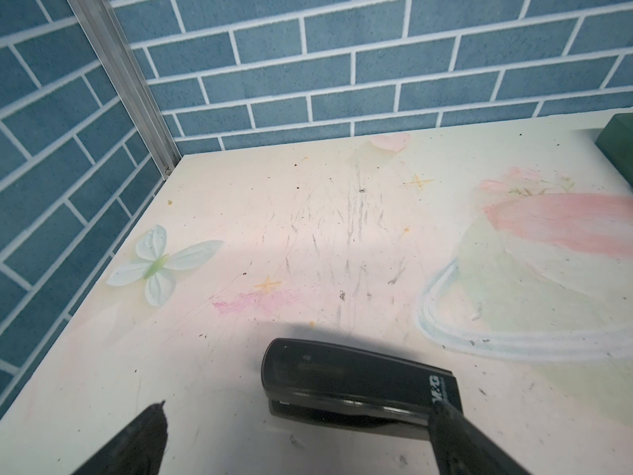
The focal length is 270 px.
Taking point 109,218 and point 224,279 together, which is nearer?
point 224,279

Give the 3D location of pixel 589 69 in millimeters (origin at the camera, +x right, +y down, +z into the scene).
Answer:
(334, -193, 369)

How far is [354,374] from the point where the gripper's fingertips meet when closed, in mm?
49

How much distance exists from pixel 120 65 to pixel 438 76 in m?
0.420

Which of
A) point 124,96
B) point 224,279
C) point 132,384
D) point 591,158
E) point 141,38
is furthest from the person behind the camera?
point 124,96

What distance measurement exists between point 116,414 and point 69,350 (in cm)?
8.2

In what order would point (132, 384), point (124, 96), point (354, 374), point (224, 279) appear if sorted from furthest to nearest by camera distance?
point (124, 96) → point (224, 279) → point (132, 384) → point (354, 374)

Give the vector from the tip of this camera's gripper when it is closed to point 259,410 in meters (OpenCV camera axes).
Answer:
(-0.029, 0.046, 0.069)

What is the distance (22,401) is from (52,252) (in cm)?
15.3

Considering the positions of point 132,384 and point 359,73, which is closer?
point 132,384

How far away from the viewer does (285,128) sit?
1.351ft

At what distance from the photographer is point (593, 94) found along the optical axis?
386 mm

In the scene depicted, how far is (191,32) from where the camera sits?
33.7 centimetres

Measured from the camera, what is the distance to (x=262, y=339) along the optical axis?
0.192 meters

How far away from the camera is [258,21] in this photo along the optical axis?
33.0 centimetres

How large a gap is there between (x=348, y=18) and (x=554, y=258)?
12.38 inches

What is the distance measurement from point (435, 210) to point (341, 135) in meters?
0.209

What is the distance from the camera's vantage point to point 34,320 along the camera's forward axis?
246mm

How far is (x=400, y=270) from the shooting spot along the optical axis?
0.735ft

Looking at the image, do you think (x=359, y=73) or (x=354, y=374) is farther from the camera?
(x=359, y=73)

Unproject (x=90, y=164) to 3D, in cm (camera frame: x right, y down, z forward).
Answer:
(-28.8, -8.7, 32.1)

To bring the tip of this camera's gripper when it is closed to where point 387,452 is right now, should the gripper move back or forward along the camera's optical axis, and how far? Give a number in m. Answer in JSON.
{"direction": "forward", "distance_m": 0.050}

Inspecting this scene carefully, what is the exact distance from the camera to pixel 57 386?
0.182 m

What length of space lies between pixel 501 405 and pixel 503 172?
9.07 inches

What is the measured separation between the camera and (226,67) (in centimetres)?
35.8

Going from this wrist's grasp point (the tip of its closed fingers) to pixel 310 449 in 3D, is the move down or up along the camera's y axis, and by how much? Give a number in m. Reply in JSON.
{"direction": "down", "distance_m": 0.056}

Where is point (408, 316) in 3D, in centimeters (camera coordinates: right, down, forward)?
(6.6, 5.4, 19.6)
